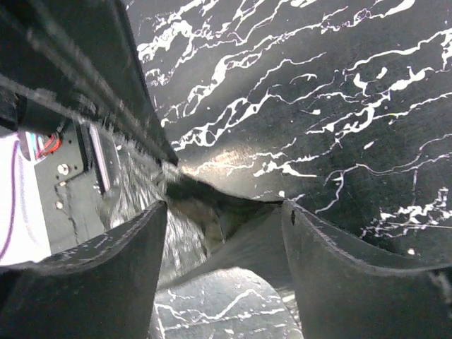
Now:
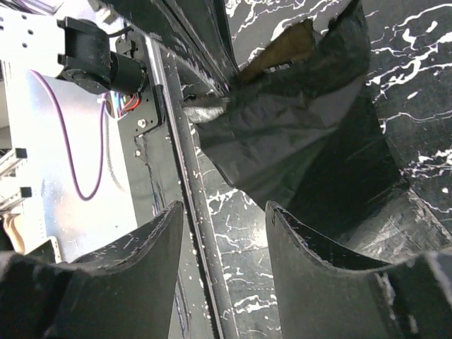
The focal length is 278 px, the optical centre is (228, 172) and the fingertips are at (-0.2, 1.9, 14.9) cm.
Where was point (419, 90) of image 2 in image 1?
[375, 139]
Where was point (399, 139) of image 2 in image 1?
[358, 193]
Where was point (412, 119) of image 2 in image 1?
[370, 172]
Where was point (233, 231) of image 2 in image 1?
[177, 300]
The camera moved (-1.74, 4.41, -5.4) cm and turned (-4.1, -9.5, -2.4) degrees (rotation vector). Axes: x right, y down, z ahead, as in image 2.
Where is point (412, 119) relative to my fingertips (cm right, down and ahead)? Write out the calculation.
Same point in image 1: (370, 172)
Lens distortion: small
With the camera's turn undone = (370, 172) rotated by (4.1, 9.5, 2.4) degrees = (435, 159)
Shift in y = 159 − 119 = 40 px
Pixels from centre = 159 − 172 = -13 px
Depth = (focal length × move down − pixels from centre × move ahead) / shift = (278 × 4.41 − (-13) × (-5.4)) / 40 = (1225.98 − 70.2) / 40 = 1155.78 / 40 = 28.9 cm
Right of the camera ≈ 19.3 cm
Down from the camera ≈ -5.6 cm
From the fingertips = (right, down, depth) − fingertips = (19.3, -5.6, 28.9) − (-0.2, 1.9, 14.9) = (19.5, -7.5, 14.0) cm
Between the fingers? no
